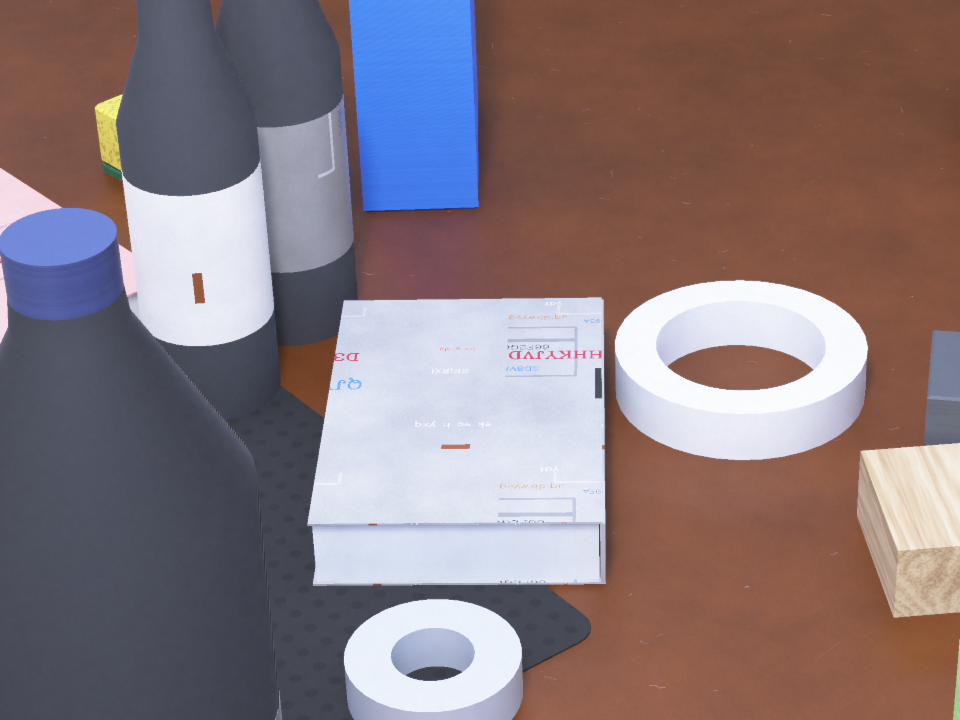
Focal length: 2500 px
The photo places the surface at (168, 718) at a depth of 67.1 cm.
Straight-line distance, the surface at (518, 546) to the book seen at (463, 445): 5.9 cm.
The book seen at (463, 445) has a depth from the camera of 104.6 cm.
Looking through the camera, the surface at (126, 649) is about 65.5 cm away.
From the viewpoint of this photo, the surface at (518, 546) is 100.7 cm away.
